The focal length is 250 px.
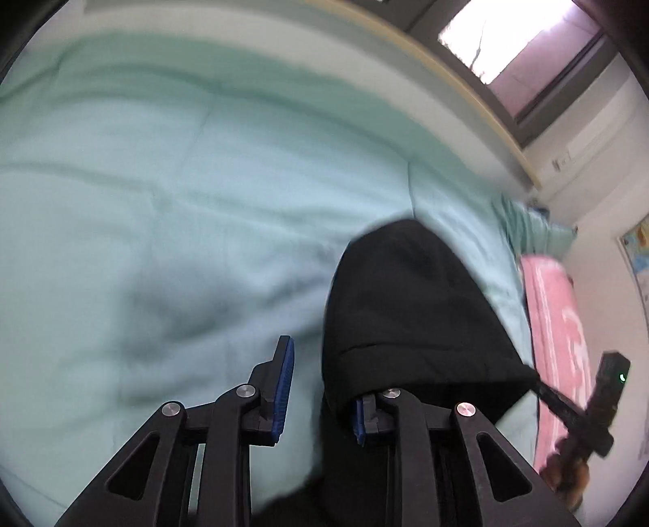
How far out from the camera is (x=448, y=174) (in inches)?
19.55

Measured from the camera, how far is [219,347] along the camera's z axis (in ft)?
0.574

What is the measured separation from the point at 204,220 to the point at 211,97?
205 millimetres

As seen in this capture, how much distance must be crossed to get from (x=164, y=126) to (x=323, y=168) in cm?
21.4

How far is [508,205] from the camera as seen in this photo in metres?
0.605

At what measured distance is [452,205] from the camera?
47.5cm

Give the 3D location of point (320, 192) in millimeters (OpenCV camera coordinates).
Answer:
(-1, -100, 298)

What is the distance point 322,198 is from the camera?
0.295m

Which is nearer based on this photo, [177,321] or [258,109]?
[177,321]

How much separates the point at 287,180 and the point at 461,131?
0.501 m

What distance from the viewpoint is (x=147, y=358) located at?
0.141m

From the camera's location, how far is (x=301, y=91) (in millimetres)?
323

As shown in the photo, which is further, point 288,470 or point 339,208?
point 339,208

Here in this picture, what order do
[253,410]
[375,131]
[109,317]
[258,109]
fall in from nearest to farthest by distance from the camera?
[253,410]
[109,317]
[258,109]
[375,131]

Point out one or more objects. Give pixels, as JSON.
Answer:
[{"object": "dark bar", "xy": [568, 405]}, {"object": "hood", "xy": [405, 307]}]

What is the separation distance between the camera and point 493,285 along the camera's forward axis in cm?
46.0

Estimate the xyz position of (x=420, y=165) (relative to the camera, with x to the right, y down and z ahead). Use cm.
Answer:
(20.4, -22.3, 45.2)

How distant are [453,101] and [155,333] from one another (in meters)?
0.650
